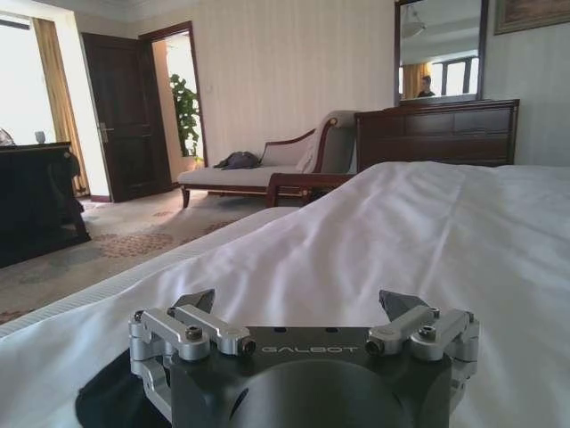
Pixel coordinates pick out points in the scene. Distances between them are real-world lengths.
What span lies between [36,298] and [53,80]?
308.9cm

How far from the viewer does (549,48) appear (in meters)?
2.59

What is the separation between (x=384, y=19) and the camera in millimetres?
3090

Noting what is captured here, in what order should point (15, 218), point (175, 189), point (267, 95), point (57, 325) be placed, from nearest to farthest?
point (57, 325)
point (15, 218)
point (267, 95)
point (175, 189)

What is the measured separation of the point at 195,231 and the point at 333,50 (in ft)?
7.15

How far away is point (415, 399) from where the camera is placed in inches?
3.84

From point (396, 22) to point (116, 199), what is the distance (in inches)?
141.24

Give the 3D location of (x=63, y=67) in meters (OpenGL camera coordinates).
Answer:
(-2.503, 1.716, -3.977)

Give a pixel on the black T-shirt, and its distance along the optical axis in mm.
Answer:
(111,397), 259 mm

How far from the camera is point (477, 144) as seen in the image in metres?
2.55

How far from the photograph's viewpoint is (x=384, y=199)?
84.6cm

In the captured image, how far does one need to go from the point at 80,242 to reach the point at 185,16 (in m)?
2.93

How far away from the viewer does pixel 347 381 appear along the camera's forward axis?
0.317 ft

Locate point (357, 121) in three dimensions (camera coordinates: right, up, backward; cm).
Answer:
(65.0, 80.5, -296.2)

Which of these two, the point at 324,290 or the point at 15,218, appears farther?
the point at 15,218

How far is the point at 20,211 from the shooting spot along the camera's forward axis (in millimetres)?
2532

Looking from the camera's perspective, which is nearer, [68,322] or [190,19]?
[68,322]

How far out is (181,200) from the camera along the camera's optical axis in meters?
4.27
